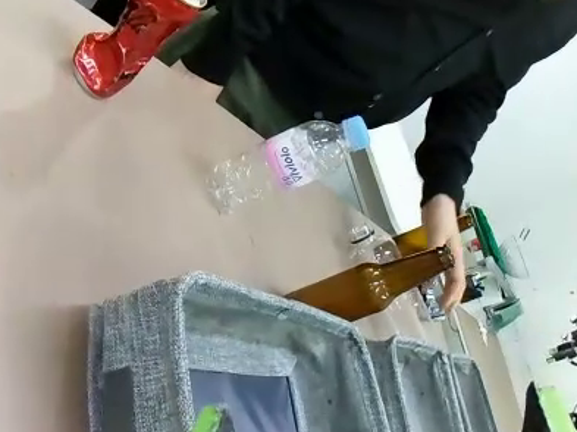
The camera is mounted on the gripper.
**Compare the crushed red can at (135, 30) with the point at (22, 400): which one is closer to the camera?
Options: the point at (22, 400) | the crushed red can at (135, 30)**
the point at (22, 400)

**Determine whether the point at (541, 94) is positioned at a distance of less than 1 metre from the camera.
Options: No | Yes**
No

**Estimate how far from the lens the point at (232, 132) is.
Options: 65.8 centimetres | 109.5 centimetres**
65.8 centimetres

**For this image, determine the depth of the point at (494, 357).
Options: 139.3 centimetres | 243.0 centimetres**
243.0 centimetres

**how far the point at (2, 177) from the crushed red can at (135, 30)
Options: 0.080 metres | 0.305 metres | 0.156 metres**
0.156 metres

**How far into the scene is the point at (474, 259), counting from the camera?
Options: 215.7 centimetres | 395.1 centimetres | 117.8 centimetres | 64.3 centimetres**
215.7 centimetres

